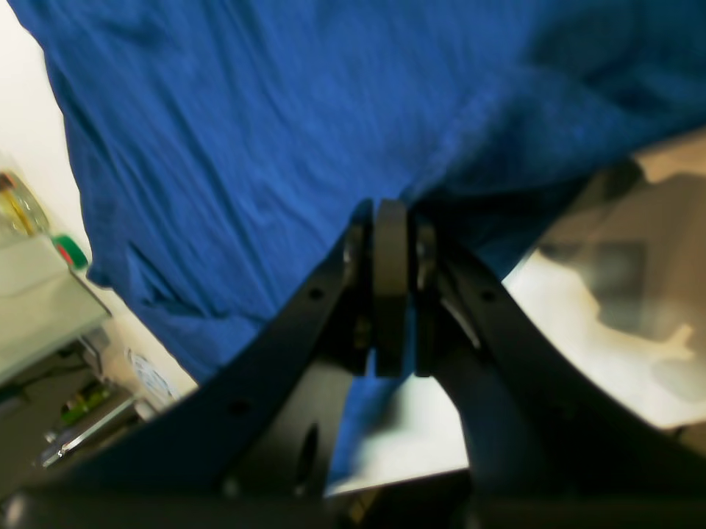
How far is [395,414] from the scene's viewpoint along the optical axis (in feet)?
0.96

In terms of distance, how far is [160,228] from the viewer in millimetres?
361

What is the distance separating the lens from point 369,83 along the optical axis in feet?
0.54

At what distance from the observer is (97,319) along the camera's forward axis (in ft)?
2.35

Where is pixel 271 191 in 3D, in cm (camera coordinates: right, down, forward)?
(-4.5, -4.1, 23.5)

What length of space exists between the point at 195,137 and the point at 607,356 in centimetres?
25.3

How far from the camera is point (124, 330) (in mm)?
716

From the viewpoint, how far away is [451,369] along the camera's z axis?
0.281 ft

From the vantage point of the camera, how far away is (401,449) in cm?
31.4

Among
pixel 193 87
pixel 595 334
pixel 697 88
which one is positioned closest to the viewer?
pixel 697 88

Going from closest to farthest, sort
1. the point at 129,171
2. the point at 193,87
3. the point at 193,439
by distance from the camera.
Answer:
1. the point at 193,439
2. the point at 193,87
3. the point at 129,171

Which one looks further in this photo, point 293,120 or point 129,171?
point 129,171

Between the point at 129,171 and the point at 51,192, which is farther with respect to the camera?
the point at 51,192

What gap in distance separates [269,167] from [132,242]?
0.912ft

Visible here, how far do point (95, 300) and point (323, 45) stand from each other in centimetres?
70.1

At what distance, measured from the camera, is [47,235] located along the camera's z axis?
26.62 inches

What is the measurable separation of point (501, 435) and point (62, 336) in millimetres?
789

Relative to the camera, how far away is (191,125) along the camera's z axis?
0.25m

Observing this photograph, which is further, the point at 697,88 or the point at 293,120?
the point at 293,120

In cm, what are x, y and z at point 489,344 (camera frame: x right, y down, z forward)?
(2.4, 1.4, 6.8)

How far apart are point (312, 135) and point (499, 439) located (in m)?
0.15

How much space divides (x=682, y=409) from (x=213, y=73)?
25.8 centimetres

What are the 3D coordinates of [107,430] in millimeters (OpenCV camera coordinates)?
(-601, 413, 1070)
